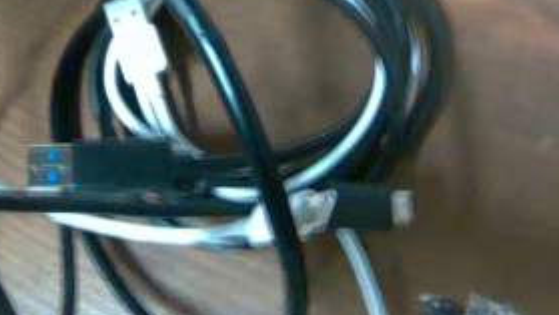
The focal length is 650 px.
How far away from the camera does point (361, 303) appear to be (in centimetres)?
19.0

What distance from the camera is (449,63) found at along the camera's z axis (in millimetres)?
205

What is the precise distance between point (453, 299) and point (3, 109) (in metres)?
0.156

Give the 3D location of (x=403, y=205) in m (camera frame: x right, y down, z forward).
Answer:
(0.031, 0.013, 0.183)

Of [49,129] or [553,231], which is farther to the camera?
[49,129]

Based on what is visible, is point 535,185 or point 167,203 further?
point 535,185

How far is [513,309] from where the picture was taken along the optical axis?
0.186 m

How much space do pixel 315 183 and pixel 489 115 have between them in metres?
0.056

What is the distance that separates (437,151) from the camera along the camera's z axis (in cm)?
19.8

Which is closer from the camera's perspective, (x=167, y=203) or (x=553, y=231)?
(x=167, y=203)

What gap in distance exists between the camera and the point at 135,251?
200 millimetres

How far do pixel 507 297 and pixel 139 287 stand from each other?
0.102 meters

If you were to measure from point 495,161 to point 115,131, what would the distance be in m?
0.111

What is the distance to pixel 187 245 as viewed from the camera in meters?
0.198

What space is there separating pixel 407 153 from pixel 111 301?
9.9 centimetres

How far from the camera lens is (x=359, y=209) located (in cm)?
17.7

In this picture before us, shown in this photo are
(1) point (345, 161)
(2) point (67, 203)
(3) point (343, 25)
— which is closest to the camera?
(2) point (67, 203)

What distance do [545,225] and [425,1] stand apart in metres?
0.073

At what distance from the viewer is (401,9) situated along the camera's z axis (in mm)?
204

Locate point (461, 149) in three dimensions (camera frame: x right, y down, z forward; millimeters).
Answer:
(50, -2, 198)

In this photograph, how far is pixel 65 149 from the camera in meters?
0.161

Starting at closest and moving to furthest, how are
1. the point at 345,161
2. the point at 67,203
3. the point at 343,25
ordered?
the point at 67,203, the point at 345,161, the point at 343,25

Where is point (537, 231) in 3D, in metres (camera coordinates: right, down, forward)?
(0.066, 0.019, 0.190)
